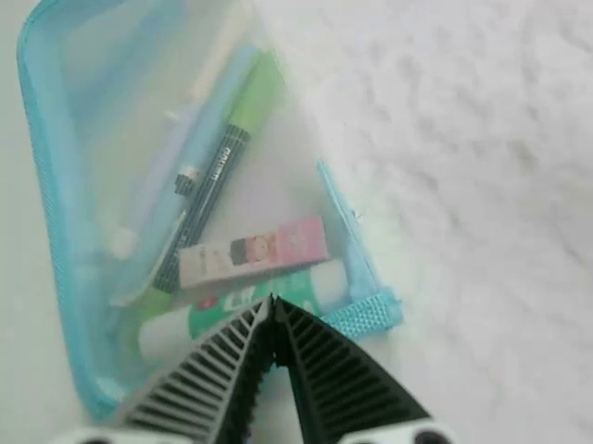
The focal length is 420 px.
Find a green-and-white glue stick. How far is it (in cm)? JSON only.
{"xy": [318, 289], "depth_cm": 14.6}
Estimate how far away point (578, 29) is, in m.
0.166
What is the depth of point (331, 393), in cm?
9.0
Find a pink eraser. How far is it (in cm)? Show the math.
Position in the image: (297, 244)
Opposite edges: (180, 266), (324, 237)
Apparent size = sqrt((324 - 180)**2 + (266 - 237)**2) = 147 px
Real size ~ 6.1 cm
Depth = focal length * real size / apparent size = 420 * 6.1 / 147 = 17.4 cm
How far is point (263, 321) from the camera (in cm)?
11.6
